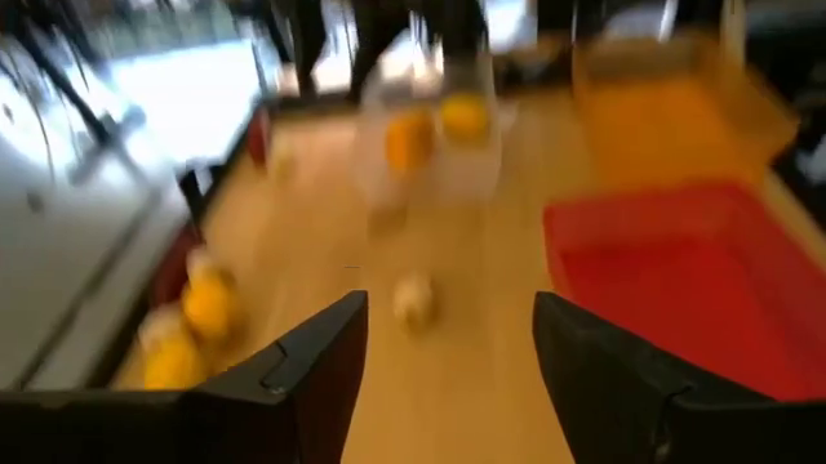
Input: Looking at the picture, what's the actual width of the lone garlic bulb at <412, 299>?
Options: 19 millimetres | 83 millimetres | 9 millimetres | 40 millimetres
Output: 40 millimetres
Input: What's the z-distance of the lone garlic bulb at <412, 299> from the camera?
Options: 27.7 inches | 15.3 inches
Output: 15.3 inches
